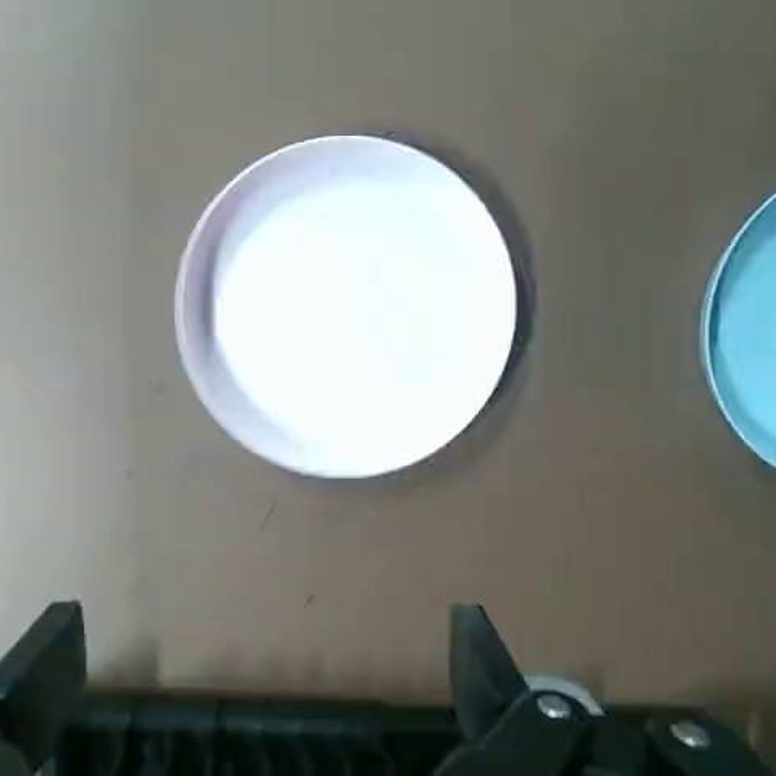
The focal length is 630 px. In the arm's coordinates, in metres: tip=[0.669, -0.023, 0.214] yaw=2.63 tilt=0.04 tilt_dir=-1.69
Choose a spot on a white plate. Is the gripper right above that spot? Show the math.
White plate: at (345, 295)
Where the gripper would land: (297, 457)
Error right in the image ≈ 0.029 m
Error up in the image ≈ 0.092 m
Image right, in the arm's axes = (cos(yaw), sin(yaw)) = (cos(2.63), sin(2.63)) = (-0.872, 0.490)
Image up, in the arm's axes = (-sin(yaw), cos(yaw)) = (-0.490, -0.872)
Move = error right × image right + error up × image up = 0.029 × (-0.872, 0.490) + 0.092 × (-0.490, -0.872) = (-0.070, -0.066) m
Target = tip + move = (0.669, -0.023) + (-0.070, -0.066) = (0.599, -0.089) m
Distance to move = √((-0.070)² + (-0.066)²) = 0.096 m
Lined up (within 0.02 m)? 0.096 ≥ 0.02, so no
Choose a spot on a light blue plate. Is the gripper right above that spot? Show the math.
Light blue plate: at (762, 307)
Where the gripper would land: (297, 457)
Error right in the image ≈ 0.265 m
Error up in the image ≈ 0.082 m
Image right, in the arm's axes = (cos(yaw), sin(yaw)) = (cos(2.63), sin(2.63)) = (-0.872, 0.490)
Image up, in the arm's axes = (-sin(yaw), cos(yaw)) = (-0.490, -0.872)
Move = error right × image right + error up × image up = 0.265 × (-0.872, 0.490) + 0.082 × (-0.490, -0.872) = (-0.271, 0.058) m
Target = tip + move = (0.669, -0.023) + (-0.271, 0.058) = (0.398, 0.035) m
Distance to move = √((-0.271)² + 0.058²) = 0.277 m
Lined up (within 0.02 m)? 0.277 ≥ 0.02, so no
